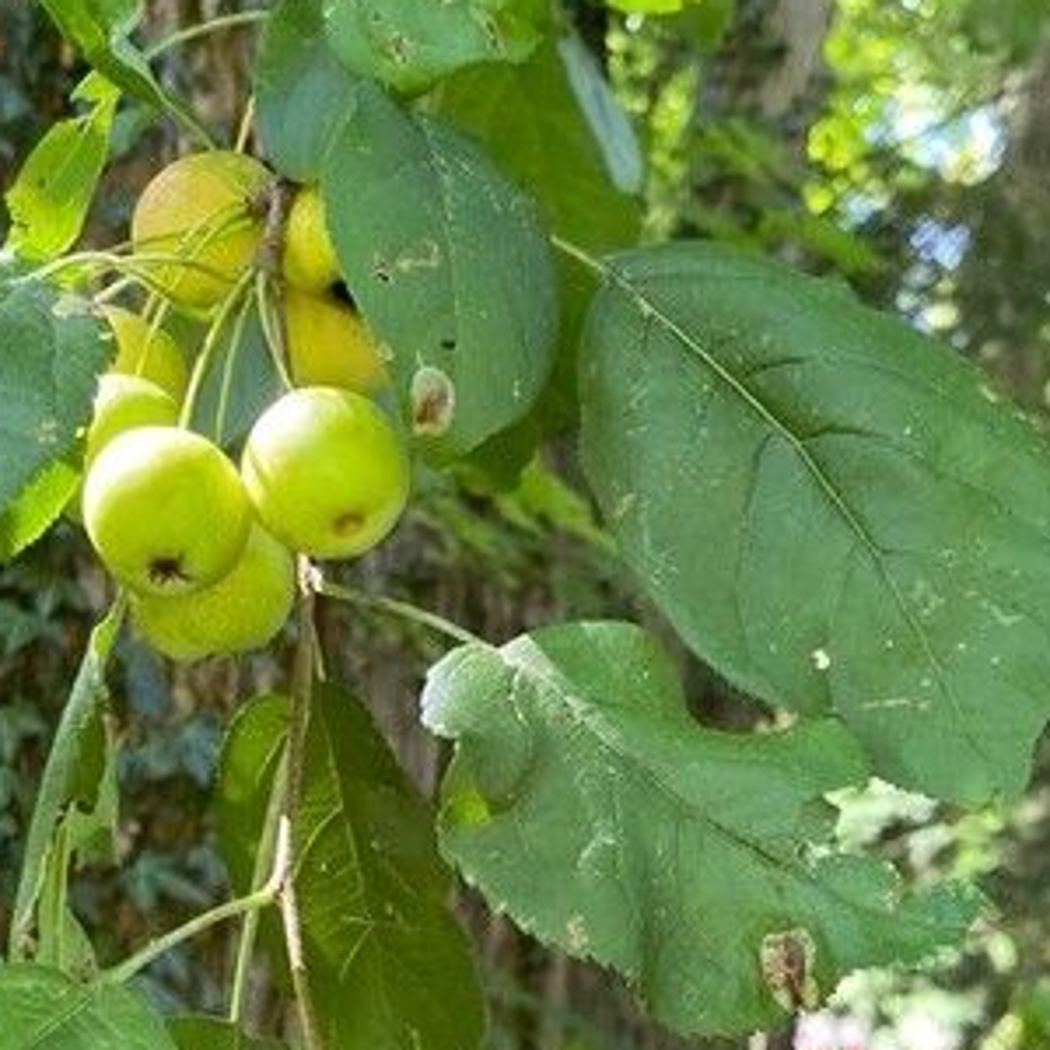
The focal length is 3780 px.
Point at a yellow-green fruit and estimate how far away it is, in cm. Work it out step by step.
Location: (327, 470)
Endpoints: (274, 400), (383, 537)
Span in the image = √((383 − 274)² + (537 − 400)²) = 175 px
Physical span ≈ 2.4 cm
Distance = focal length × physical span / span in the image = 3780 × 2.4 / 175 = 51.8 cm
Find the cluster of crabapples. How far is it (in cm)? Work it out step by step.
Location: (288, 456)
Endpoints: (229, 652), (243, 155)
Span in the image = √((243 − 229)² + (652 − 155)²) = 497 px
Physical span ≈ 7.0 cm
Distance = focal length × physical span / span in the image = 3780 × 7.0 / 497 = 53.2 cm
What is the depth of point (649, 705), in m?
0.52
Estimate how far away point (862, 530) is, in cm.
53.1
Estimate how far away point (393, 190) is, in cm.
51.8
